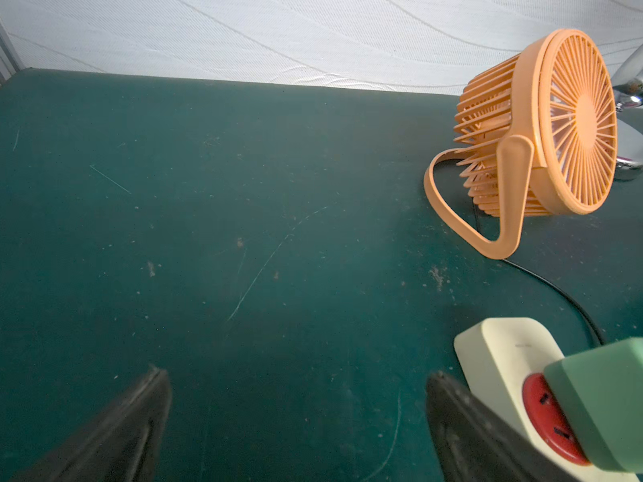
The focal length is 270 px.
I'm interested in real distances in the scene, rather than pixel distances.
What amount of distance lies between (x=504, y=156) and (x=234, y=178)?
209 millimetres

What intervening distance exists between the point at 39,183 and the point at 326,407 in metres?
0.265

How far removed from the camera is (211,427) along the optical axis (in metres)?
0.133

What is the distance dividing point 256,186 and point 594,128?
0.860 feet

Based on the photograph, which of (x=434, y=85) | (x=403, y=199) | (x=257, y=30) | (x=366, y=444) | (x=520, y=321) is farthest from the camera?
(x=434, y=85)

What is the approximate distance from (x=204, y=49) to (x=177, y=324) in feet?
1.036

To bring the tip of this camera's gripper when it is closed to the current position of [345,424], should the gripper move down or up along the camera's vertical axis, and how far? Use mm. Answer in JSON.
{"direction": "down", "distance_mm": 43}

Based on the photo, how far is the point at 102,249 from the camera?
17.5cm

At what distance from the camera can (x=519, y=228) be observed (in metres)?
0.208

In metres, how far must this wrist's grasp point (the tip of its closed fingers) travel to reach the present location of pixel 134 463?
0.054

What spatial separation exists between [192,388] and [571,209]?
269 mm

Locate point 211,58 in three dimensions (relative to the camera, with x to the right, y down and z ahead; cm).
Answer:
(-14.0, -21.6, 32.5)

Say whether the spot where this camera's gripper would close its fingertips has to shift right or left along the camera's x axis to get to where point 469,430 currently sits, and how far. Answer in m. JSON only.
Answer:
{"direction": "right", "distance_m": 0.048}

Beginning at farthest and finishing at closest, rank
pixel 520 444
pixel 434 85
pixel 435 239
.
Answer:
pixel 434 85 > pixel 435 239 > pixel 520 444

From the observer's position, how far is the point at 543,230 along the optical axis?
273mm

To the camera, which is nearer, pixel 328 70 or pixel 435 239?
pixel 435 239

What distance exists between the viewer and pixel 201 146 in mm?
257

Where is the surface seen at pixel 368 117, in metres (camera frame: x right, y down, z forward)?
(0.059, -0.150, 0.351)

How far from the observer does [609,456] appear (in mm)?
129

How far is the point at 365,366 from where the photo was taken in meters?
0.166

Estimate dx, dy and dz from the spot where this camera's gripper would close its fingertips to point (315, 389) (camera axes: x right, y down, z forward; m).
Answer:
(0.004, 0.030, 0.057)

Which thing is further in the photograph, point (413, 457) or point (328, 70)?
point (328, 70)

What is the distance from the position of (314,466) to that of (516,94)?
0.791 ft

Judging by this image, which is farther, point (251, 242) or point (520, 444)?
point (251, 242)

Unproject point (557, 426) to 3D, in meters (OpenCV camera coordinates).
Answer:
(0.111, 0.082, 0.141)

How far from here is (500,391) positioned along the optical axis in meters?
0.152

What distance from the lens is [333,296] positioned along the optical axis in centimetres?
18.9
